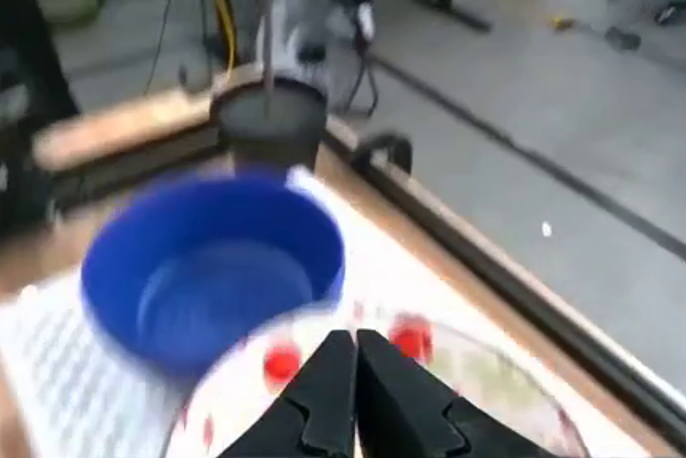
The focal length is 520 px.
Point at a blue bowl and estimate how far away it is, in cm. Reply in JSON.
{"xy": [219, 253], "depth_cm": 29.6}
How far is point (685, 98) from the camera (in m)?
2.378
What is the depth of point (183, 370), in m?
0.207
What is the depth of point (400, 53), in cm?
282.8
